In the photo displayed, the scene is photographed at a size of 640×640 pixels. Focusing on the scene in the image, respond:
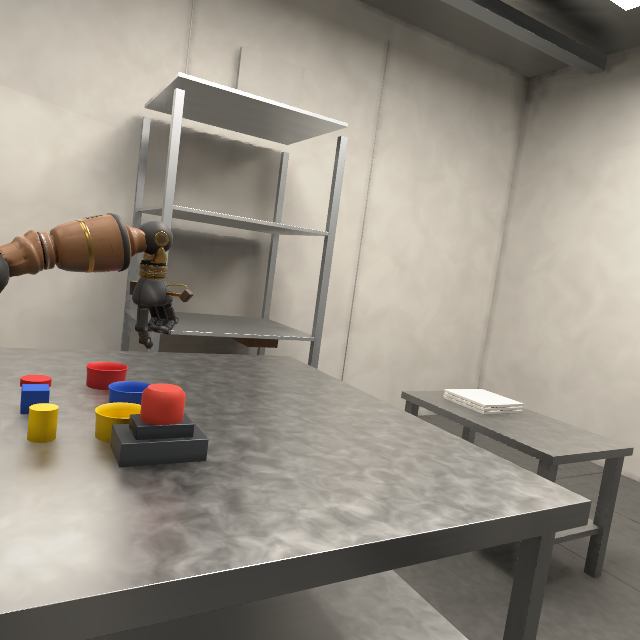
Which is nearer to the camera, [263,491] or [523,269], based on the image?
[263,491]

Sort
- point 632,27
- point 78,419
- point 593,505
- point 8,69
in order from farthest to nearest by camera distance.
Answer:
point 632,27 → point 593,505 → point 8,69 → point 78,419

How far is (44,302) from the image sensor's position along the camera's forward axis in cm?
333.0

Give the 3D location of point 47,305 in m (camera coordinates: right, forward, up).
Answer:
(-1.742, 3.341, 0.093)

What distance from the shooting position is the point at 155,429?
108.1 centimetres

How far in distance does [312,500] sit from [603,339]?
4.062 meters

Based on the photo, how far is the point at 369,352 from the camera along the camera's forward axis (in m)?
4.673

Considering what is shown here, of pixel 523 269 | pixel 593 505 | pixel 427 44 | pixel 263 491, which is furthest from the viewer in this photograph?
pixel 523 269

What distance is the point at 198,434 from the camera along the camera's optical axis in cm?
114.7

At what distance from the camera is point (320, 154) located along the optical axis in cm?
413.1

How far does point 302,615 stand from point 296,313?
2.959 metres

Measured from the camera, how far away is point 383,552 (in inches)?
35.40

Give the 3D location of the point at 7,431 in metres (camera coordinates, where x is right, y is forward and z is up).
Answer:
(-0.688, 1.150, -0.245)

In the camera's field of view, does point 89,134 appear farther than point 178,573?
Yes

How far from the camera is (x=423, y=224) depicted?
475.2 centimetres

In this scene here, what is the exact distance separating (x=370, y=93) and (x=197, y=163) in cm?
159.6

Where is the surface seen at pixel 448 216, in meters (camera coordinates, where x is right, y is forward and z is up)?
(1.201, 4.885, 0.968)

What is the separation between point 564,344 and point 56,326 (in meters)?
4.062

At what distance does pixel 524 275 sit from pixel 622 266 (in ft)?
3.068

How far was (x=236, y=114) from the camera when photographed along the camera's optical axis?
10.527ft

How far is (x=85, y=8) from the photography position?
3.193m

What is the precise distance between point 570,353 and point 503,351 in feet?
2.363

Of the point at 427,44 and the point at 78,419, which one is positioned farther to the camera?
the point at 427,44
